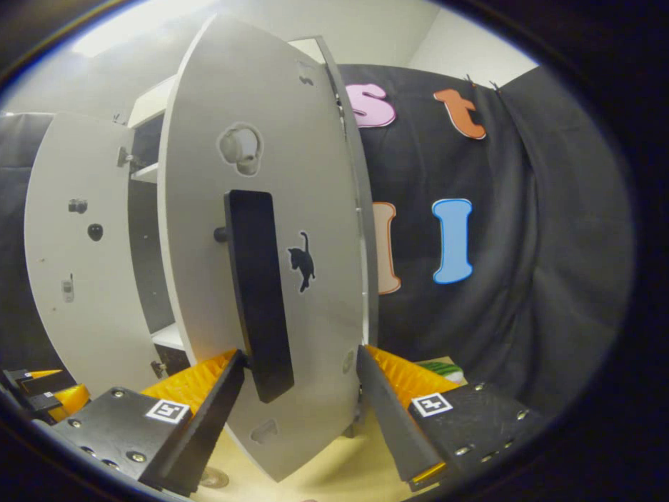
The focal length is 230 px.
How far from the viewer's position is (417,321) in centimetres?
69.8

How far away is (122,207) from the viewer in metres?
0.321

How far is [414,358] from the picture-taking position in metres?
0.718

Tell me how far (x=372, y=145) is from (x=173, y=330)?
807 mm

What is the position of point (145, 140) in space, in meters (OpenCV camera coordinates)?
(-0.464, -0.338, 0.366)

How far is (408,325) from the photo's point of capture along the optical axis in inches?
27.65

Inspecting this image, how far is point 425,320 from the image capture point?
69.5 centimetres

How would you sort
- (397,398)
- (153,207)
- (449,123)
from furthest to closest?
1. (449,123)
2. (153,207)
3. (397,398)

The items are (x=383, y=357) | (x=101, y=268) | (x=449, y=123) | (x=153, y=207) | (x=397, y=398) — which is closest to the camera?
(x=397, y=398)

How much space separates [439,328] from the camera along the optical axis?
27.34 inches

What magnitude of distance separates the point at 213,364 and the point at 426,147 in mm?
785

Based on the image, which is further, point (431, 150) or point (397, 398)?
point (431, 150)

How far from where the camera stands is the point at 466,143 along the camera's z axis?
613 millimetres

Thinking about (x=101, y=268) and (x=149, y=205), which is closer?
(x=101, y=268)

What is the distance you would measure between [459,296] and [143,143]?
41.89 inches

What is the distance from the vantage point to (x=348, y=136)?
288 mm

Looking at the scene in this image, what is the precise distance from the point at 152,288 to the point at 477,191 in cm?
100.0

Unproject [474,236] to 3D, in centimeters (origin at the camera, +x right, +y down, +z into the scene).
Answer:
(46.4, -5.7, 64.8)

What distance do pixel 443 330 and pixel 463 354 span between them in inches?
7.10

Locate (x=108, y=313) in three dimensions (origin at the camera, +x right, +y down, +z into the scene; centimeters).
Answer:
(-42.3, 13.5, 25.6)

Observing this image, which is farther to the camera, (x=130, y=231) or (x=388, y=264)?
(x=388, y=264)

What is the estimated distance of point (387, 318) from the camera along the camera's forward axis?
0.703 metres

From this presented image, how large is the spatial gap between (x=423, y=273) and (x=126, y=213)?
82.0 centimetres
